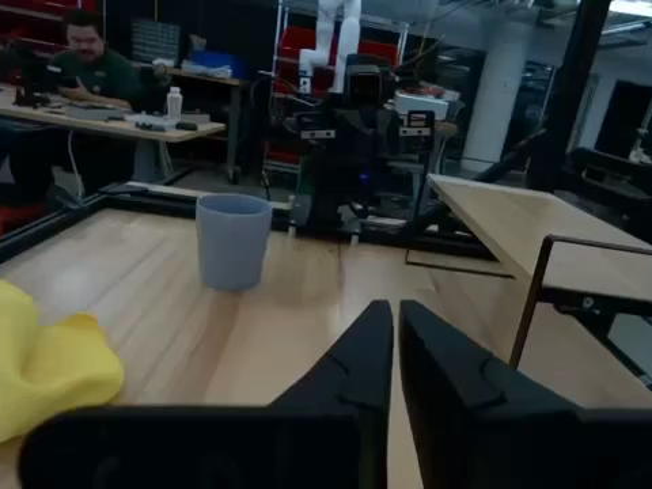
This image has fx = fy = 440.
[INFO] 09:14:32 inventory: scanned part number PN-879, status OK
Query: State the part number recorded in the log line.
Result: The part number recorded is PN-879.
Query: How far into the scene is the grey-blue mug at (x=232, y=241), counting from the camera? Use cm. Tell me briefly.
Result: Looks like 51.1 cm.
Query: Roughly how far is the grey-blue mug at (x=232, y=241) from point (x=387, y=135) in the actual scene? Use cm. Answer in a sentence.
Result: I'd say 24.5 cm.
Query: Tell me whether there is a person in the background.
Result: Yes, at the upper left.
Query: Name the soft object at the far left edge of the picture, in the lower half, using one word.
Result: Cloth
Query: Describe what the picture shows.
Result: A black gripper reaches over a wooden tabletop holding a grey-blue cup and a yellow cloth, with a person seated at a desk and workshop equipment in the background.
Query: Say the depth of point (x=220, y=63). Use cm. Tell me briefly.
Result: 413.0 cm or so.
